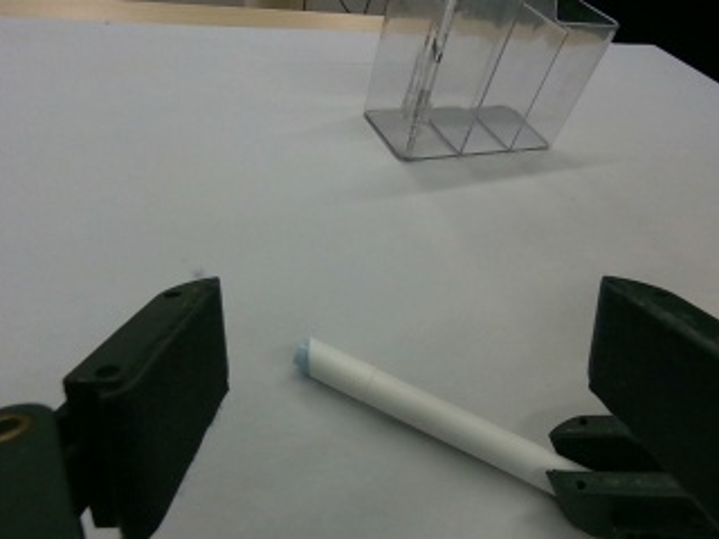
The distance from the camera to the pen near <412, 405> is 16.7 centimeters.
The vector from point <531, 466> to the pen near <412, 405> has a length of 4.4 centimeters.
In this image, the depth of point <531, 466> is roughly 16.0 centimeters.
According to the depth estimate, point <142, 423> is 6.6 centimeters from the camera.
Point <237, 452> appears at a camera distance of 15.3 centimeters.
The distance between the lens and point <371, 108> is 31.0 centimeters.
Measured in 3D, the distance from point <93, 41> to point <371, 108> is 18.5 centimeters.
